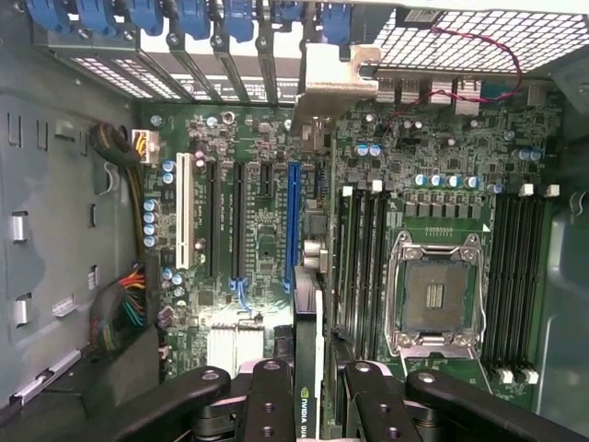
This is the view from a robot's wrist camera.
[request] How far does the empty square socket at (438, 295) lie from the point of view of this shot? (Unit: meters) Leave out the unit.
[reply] 0.289
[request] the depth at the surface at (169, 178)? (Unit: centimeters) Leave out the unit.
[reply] 27.2
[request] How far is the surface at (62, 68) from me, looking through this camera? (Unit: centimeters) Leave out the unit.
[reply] 18.6
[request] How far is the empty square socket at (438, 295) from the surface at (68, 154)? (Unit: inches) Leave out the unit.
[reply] 10.8
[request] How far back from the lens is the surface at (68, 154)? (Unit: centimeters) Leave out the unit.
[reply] 19.6
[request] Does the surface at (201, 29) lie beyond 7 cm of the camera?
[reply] yep
